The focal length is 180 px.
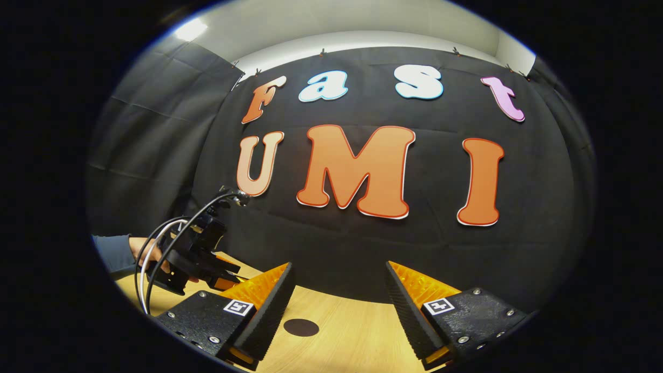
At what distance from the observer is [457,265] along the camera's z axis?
1.168 feet

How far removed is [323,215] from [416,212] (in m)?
0.272

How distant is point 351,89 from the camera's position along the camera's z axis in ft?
1.786

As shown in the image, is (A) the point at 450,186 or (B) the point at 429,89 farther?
(B) the point at 429,89

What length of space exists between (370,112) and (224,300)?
58.7cm

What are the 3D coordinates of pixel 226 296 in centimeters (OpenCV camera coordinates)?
(-7.0, 8.1, 7.5)

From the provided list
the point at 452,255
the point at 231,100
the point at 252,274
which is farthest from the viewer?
the point at 231,100

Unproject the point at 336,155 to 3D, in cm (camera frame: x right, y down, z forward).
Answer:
(1.5, -10.7, 51.7)

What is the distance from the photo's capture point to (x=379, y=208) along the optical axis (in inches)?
17.89

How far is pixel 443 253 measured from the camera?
1.243 feet

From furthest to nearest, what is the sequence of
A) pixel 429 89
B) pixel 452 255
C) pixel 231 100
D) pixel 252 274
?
pixel 231 100 > pixel 252 274 > pixel 429 89 > pixel 452 255

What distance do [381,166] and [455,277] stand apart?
0.456 m

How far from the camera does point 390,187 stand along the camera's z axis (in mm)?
446

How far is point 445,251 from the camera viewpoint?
1.234ft

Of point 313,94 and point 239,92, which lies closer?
point 313,94

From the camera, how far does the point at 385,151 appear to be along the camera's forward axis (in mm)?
460

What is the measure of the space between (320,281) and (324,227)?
9.13 inches

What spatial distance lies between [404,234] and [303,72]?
0.887 meters

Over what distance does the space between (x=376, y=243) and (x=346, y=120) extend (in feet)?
1.456

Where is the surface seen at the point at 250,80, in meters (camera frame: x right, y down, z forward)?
(-0.541, -0.787, 0.833)

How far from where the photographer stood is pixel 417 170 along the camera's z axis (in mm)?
424

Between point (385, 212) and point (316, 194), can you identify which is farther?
point (316, 194)

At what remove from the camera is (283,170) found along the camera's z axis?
0.600 m
